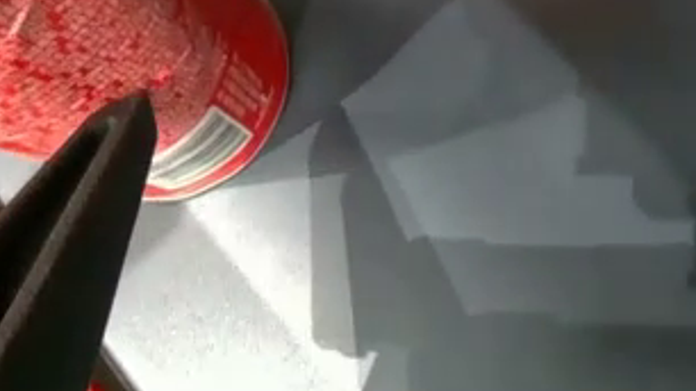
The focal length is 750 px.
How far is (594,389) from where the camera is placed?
0.187m

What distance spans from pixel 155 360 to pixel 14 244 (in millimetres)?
122

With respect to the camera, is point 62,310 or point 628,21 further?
point 628,21

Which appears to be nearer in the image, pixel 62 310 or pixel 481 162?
pixel 62 310

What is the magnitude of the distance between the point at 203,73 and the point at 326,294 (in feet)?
0.232

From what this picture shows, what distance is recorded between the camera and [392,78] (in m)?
0.209

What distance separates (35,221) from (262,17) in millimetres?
111

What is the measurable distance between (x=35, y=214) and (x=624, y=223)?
5.79 inches

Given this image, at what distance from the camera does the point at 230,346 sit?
0.206m

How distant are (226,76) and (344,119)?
0.046 m

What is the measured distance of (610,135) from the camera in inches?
7.77

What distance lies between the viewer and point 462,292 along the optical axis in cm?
19.6

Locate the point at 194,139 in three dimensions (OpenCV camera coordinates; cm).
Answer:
(-3.6, -1.3, 17.7)

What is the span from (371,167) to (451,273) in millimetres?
36

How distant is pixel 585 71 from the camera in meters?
0.201

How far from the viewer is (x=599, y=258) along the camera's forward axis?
7.57 inches

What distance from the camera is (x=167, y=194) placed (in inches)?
8.11

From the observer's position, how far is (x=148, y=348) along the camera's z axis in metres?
0.210

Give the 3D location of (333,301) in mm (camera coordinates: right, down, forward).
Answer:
(-4, 28, 202)

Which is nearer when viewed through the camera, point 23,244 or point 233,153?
point 23,244

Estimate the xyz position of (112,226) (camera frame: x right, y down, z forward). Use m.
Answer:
(-0.033, 0.004, 0.107)
